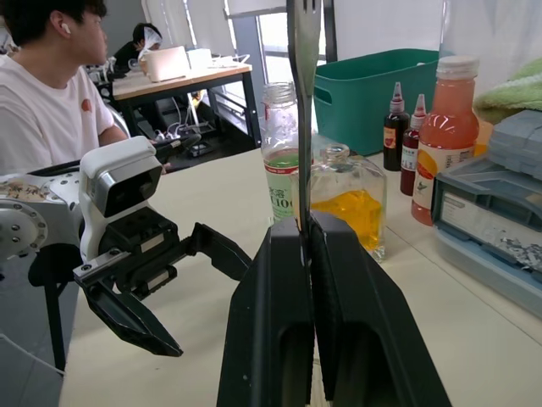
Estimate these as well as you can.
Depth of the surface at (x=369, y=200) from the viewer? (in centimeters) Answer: approximately 33.6 centimeters
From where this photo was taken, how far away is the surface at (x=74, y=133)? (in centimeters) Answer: approximately 95.9 centimeters
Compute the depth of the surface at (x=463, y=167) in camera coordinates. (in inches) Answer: approximately 14.0 inches
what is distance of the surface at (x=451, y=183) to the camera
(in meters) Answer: approximately 0.333 meters
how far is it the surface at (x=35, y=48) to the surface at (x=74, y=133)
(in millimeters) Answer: approximately 229 millimeters
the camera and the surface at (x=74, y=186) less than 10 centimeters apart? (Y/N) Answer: N
